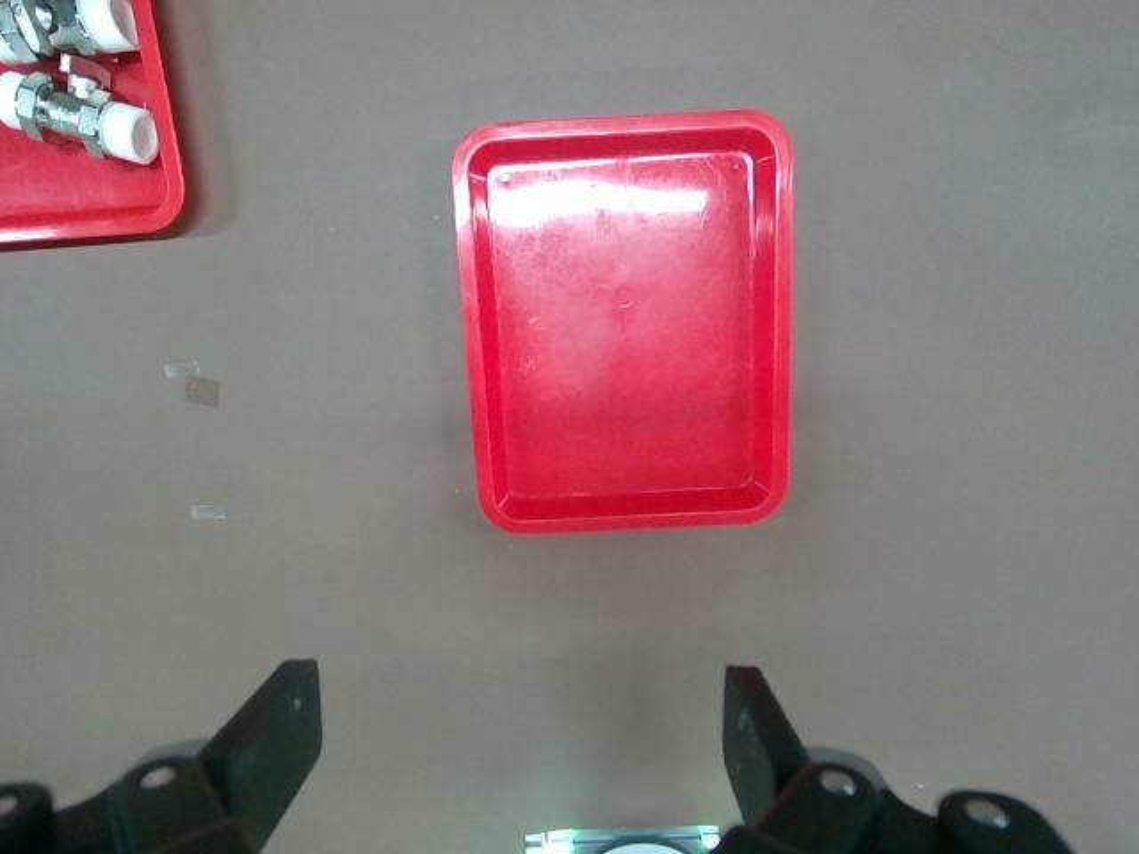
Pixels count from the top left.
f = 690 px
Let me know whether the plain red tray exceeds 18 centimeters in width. yes
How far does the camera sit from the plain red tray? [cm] 58.4 centimeters
